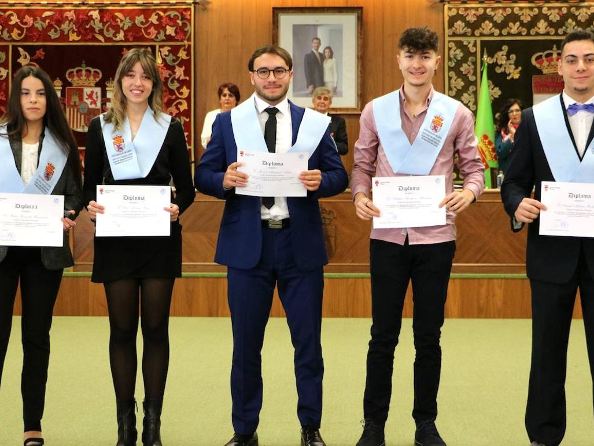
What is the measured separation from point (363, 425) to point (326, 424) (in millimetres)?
182

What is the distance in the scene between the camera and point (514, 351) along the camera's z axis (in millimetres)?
4635

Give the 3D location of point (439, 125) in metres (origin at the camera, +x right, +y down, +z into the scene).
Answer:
(0.51, -0.35, 2.81)

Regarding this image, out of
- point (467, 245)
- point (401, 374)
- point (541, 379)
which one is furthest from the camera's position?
point (467, 245)

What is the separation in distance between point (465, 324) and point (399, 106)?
297 centimetres

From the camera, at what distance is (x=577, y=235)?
2512 mm

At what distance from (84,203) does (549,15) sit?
6.27 m

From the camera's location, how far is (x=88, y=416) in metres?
3.35

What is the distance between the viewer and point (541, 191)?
101 inches

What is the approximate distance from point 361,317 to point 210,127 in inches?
94.2

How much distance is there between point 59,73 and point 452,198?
20.7 ft

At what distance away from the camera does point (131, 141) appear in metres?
2.78

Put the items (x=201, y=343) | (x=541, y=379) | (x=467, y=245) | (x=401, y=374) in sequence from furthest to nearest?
(x=467, y=245) → (x=201, y=343) → (x=401, y=374) → (x=541, y=379)

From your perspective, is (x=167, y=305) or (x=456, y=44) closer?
(x=167, y=305)

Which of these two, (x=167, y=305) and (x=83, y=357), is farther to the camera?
(x=83, y=357)

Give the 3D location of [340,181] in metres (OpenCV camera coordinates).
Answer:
(0.16, -0.15, 2.86)

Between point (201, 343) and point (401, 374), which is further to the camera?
point (201, 343)

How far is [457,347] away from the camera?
4745 mm

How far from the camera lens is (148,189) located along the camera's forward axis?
2.74 metres

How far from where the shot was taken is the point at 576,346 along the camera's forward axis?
4821 millimetres

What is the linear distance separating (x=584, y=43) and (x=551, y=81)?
562cm

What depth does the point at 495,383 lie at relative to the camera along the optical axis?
3.91 m

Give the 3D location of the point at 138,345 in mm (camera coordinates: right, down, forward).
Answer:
(-946, 731, 4736)
